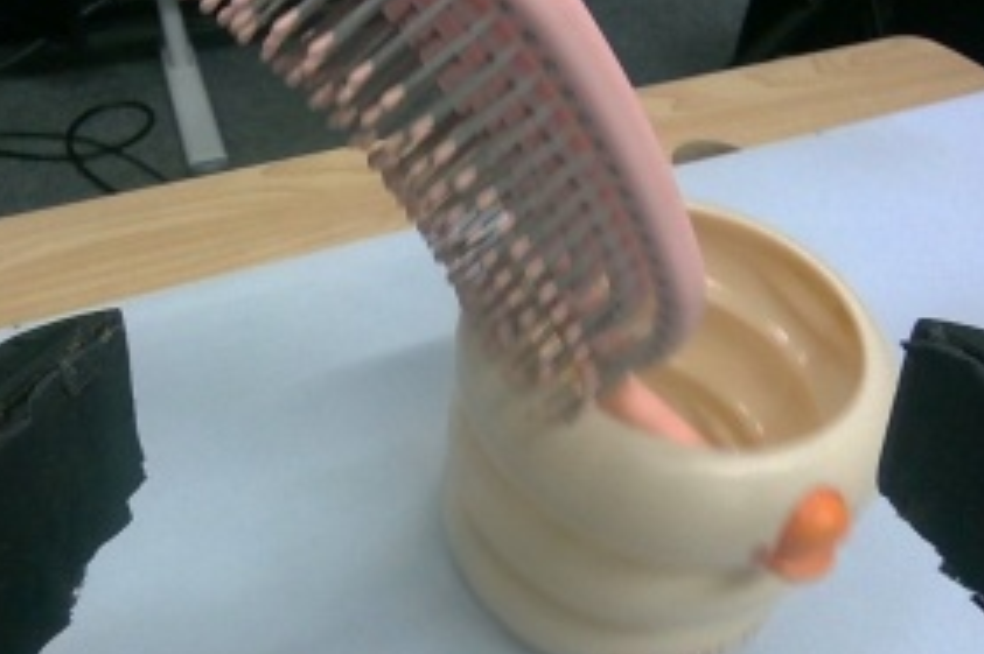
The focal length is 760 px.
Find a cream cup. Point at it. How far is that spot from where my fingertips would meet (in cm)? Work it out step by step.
Where the fingertips would meet: pixel (506, 359), depth ≈ 11.2 cm
Cream cup: pixel (660, 508), depth ≈ 14.8 cm
Forward = object depth - fingertip depth = 14.8 - 11.2 = 3.6 cm
Right of the fingertips ≈ 3.3 cm
Down from the fingertips ≈ 3.1 cm
Total distance = √(forward² + right² + down²) = √(3.6² + 3.3² + 3.1²) = 5.8 cm
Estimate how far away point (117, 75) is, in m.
1.548
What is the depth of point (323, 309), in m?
0.303
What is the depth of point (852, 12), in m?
1.254
